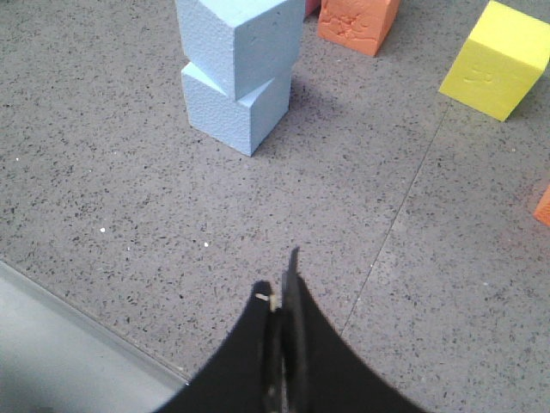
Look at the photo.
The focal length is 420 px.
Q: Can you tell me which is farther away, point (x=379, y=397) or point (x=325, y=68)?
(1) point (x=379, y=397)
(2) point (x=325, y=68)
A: (2) point (x=325, y=68)
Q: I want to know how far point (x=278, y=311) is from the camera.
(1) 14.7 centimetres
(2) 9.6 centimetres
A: (2) 9.6 centimetres
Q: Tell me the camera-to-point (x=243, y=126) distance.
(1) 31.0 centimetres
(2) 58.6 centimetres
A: (1) 31.0 centimetres
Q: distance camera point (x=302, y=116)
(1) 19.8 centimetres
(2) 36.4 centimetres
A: (2) 36.4 centimetres
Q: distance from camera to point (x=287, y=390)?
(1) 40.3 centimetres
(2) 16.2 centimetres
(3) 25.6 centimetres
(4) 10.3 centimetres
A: (4) 10.3 centimetres
